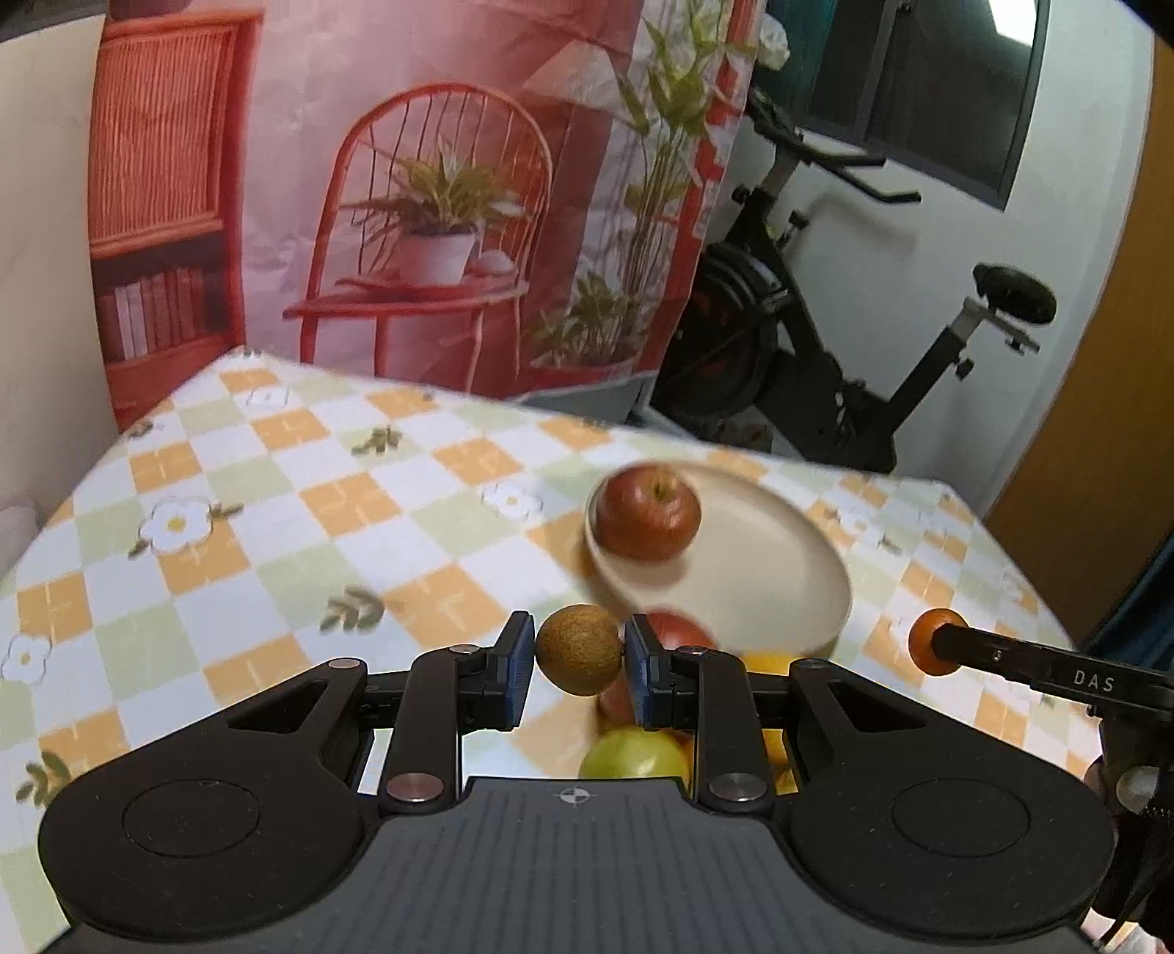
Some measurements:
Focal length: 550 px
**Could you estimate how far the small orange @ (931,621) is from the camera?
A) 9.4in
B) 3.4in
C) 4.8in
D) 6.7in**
A) 9.4in

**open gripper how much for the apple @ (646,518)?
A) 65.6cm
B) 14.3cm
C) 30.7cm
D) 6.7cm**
D) 6.7cm

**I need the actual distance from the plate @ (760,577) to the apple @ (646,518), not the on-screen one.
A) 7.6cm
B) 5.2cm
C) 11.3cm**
C) 11.3cm

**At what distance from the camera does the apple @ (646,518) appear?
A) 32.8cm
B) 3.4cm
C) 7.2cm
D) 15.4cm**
A) 32.8cm

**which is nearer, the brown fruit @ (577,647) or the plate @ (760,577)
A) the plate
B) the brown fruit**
B) the brown fruit

